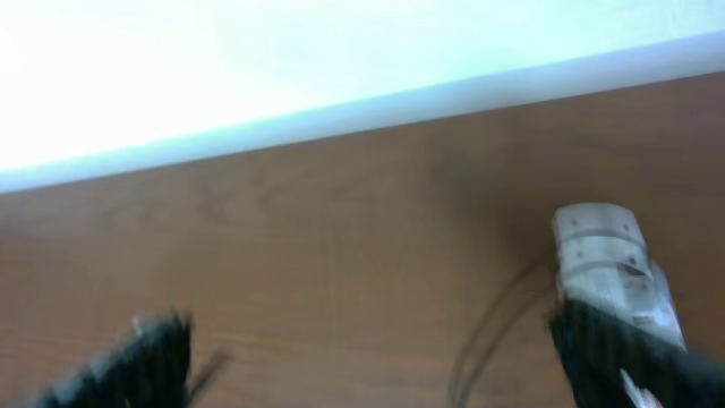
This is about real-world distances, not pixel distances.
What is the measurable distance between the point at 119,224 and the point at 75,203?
0.133 meters

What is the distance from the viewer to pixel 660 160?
37.2 cm

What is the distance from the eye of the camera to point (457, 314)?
35.5 centimetres

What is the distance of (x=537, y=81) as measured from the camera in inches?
18.29

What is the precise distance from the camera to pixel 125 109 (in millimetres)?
528

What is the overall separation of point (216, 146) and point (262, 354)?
335 mm

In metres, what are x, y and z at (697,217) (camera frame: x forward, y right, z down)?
(0.340, 0.316, 0.014)

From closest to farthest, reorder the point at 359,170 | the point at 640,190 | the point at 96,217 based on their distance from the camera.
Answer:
1. the point at 640,190
2. the point at 359,170
3. the point at 96,217

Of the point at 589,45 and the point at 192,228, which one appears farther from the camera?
the point at 192,228

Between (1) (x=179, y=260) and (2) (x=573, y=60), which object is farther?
(1) (x=179, y=260)

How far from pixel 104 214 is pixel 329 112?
0.390 m

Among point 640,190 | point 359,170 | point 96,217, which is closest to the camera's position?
point 640,190

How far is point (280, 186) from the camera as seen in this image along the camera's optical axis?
1.644 feet

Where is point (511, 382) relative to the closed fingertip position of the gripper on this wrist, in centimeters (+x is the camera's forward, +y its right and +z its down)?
(22.0, 13.1, 12.0)

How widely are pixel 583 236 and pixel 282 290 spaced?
313 mm

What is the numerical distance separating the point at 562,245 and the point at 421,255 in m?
0.135

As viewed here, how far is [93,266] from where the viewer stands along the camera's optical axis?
52.6 centimetres

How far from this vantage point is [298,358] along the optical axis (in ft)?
1.236

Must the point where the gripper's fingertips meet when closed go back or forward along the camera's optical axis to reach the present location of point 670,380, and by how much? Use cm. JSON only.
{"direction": "back", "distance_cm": 3.7}

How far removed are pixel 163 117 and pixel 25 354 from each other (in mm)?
365

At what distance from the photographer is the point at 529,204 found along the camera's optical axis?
389 millimetres

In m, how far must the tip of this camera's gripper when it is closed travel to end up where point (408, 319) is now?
0.288

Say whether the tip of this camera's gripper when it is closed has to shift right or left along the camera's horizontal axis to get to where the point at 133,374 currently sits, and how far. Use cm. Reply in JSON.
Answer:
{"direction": "left", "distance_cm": 4.4}

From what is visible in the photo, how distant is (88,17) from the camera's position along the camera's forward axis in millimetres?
405

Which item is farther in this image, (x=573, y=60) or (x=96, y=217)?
(x=96, y=217)

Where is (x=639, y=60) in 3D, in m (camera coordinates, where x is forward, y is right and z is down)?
(0.435, 0.335, -0.169)

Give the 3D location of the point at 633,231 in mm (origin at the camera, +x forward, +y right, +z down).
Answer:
(322, 243, 26)
